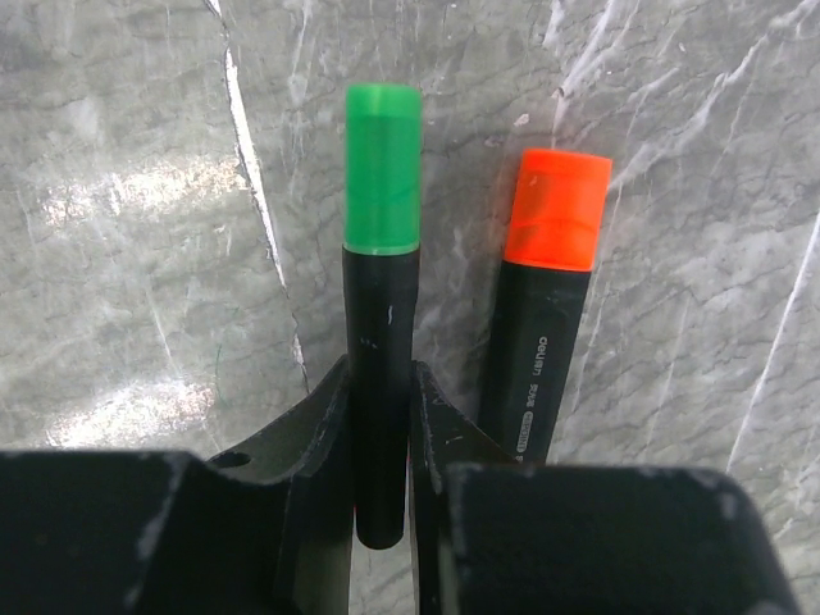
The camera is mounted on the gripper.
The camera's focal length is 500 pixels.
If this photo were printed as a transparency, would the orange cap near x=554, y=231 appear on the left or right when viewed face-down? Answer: left
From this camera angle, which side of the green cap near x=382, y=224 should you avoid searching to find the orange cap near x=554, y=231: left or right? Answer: left
